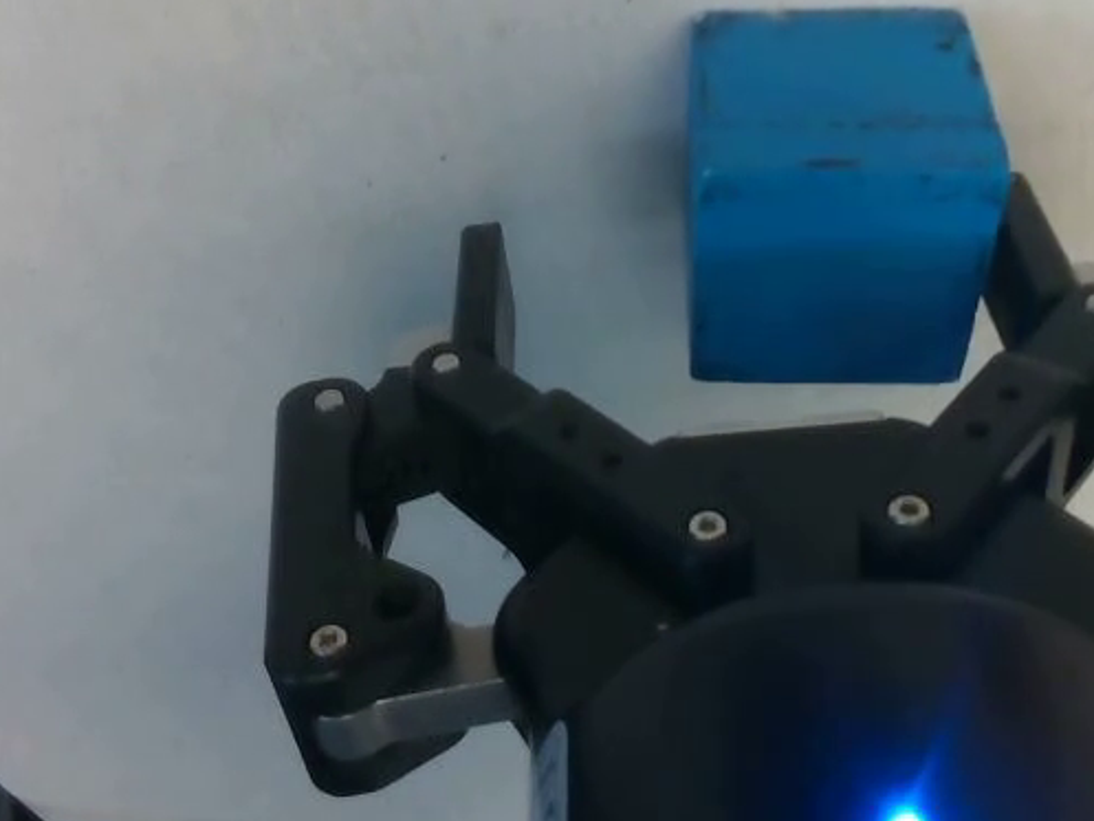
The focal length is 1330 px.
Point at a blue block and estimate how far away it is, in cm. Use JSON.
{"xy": [848, 152], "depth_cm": 21.9}
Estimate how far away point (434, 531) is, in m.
0.369
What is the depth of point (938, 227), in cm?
22.2
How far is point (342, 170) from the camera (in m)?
0.280
